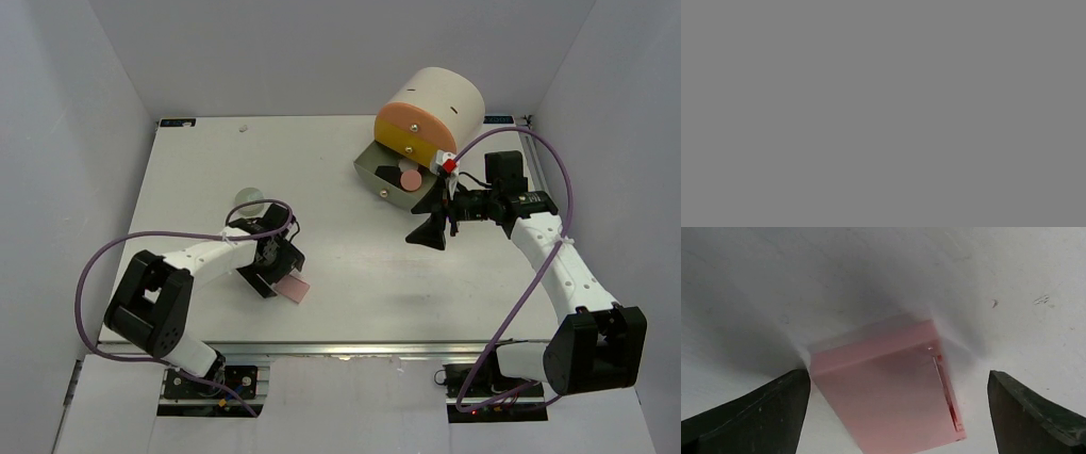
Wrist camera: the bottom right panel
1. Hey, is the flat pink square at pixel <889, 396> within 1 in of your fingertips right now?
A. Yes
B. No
A. Yes
